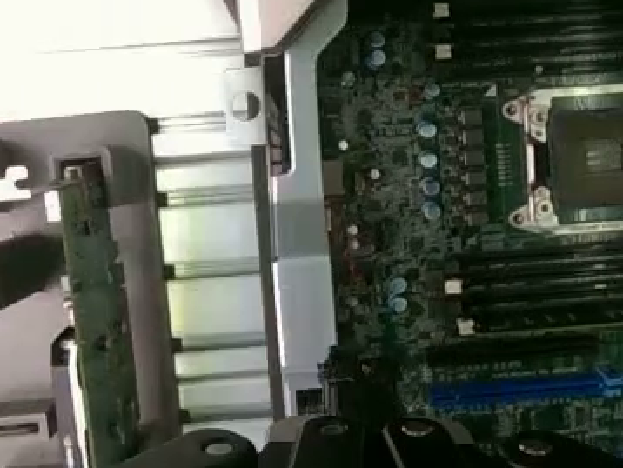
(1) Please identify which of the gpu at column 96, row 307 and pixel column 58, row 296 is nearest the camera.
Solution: The gpu at column 96, row 307
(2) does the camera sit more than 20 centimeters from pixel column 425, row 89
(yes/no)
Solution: Yes
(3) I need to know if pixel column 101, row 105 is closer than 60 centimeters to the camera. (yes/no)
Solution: Yes
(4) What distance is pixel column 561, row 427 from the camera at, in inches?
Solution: About 14.5 inches
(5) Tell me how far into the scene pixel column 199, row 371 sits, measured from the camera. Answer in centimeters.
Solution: About 38.3 centimeters
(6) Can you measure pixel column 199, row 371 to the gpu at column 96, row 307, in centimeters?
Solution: About 8.9 centimeters
